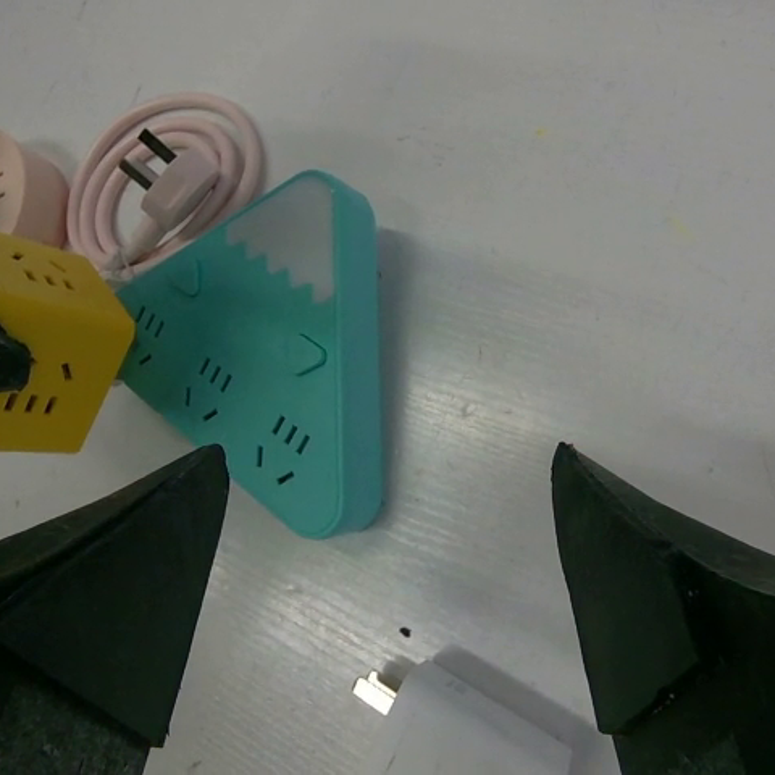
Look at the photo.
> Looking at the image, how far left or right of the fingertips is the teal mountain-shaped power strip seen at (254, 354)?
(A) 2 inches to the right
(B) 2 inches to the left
B
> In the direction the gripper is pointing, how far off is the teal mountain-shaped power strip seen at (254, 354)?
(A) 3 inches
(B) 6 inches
A
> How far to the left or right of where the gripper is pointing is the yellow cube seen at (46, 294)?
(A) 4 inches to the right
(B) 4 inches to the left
B
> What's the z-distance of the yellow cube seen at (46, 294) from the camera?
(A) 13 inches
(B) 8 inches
B
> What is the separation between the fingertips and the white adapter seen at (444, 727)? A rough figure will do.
4 inches
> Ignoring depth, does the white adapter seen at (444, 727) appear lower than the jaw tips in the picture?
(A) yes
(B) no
A
